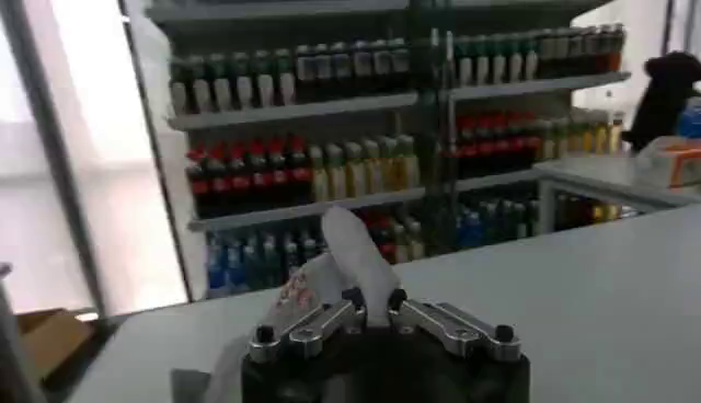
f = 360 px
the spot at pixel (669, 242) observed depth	0.62 metres
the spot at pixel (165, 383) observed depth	0.40 metres
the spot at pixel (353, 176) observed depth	1.37 metres
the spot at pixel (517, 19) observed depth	1.69 metres
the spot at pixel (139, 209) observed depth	1.82 metres
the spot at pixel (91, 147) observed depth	1.71 metres
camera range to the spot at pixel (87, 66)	1.62 metres
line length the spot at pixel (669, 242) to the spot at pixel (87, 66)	2.13 metres
